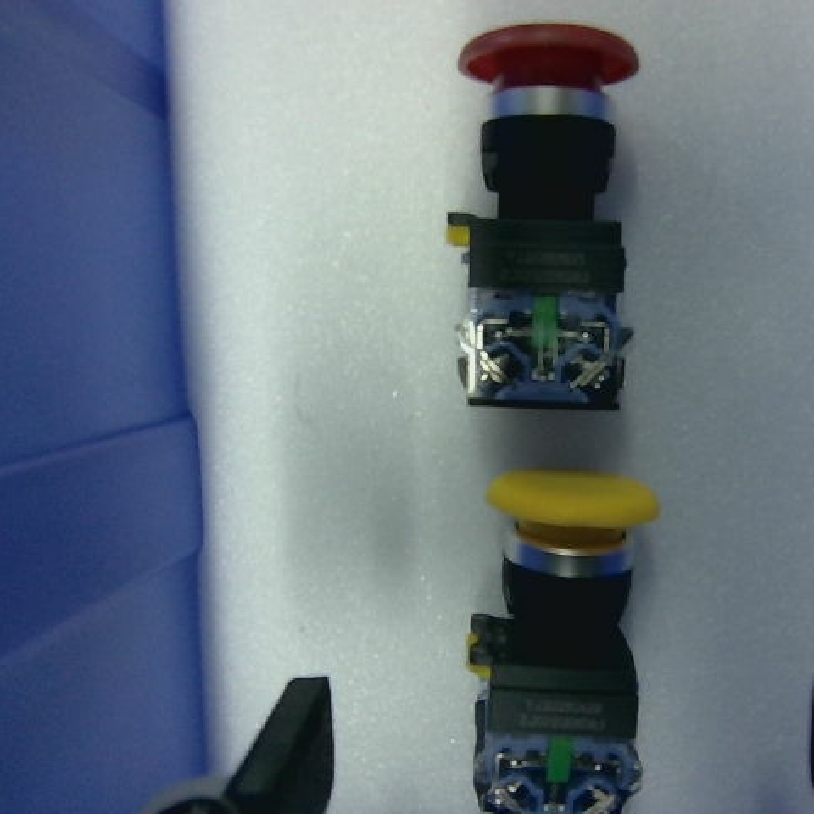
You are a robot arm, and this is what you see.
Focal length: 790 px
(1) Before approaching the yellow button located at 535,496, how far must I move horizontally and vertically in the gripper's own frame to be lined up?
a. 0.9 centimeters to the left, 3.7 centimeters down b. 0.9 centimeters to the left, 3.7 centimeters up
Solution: b.
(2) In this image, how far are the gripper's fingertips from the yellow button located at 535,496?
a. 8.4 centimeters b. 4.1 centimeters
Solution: b.
